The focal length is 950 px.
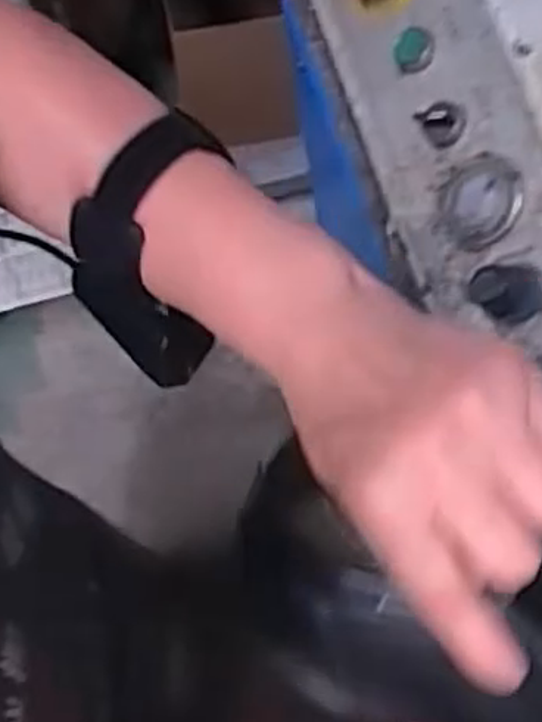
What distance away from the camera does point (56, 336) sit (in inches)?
57.68

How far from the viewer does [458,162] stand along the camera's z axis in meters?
0.668

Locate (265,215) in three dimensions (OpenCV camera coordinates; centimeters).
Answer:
(-0.2, -5.3, 36.5)

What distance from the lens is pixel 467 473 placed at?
11.79 inches

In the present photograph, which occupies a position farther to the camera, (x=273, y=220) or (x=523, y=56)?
(x=523, y=56)

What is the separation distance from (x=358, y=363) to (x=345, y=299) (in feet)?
0.093

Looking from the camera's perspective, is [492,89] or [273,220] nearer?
[273,220]

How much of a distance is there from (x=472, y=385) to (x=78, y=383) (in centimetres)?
125.9

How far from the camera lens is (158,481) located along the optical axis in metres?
1.388

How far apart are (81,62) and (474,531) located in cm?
24.1

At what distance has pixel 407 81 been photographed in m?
0.699

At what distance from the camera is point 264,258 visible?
0.364 metres

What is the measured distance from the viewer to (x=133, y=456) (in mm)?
1402

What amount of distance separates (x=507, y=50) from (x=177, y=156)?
36.6 cm

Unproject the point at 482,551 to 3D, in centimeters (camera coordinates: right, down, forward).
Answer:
(6.8, 6.2, 30.4)

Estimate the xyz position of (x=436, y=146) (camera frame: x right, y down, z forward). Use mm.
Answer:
(112, -143, 678)

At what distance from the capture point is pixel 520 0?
660mm

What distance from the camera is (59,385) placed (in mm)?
1510

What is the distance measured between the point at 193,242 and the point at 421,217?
0.344 meters

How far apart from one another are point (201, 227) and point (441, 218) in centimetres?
33.7
